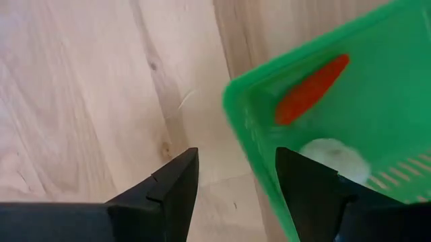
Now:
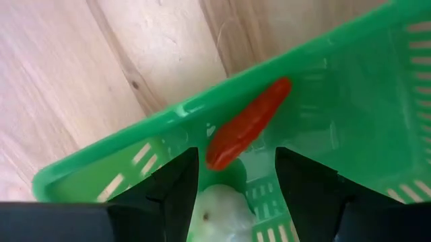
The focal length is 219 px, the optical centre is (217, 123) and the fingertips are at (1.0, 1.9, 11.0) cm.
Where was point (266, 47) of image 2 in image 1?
[260, 52]
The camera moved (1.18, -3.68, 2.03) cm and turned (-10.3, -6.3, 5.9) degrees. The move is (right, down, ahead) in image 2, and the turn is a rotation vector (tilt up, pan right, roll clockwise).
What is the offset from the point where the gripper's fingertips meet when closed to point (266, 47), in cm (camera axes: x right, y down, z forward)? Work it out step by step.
Same point in image 1: (260, 52)
Lens distortion: small
With the camera's turn undone = (260, 52) rotated by (10.3, 6.3, -5.9) degrees = (280, -3)
Disparity in y = -3 - 47 = -50 px
Pixels from centre = -3 - 123 = -126 px
Depth = (focal length · move down - pixels from centre · move ahead) / disparity = (219 · (-3.68) - (-126) · 2.03) / (-50) = (-805.92 - (-255.78)) / (-50) = -550.14 / (-50) = 11.0 cm
Right of the camera = (x - centre x) · depth / focal length = (266 - 217) · 11.0 / 219 = 2.5 cm
Down from the camera = (y - centre y) · depth / focal length = (47 - 123) · 11.0 / 219 = -3.8 cm
Offset = (right, down, depth) - fingertips = (2.5, -3.8, 11.0) - (1.0, 1.9, 11.0) = (1.5, -5.7, 0.0) cm
Between the fingers? no
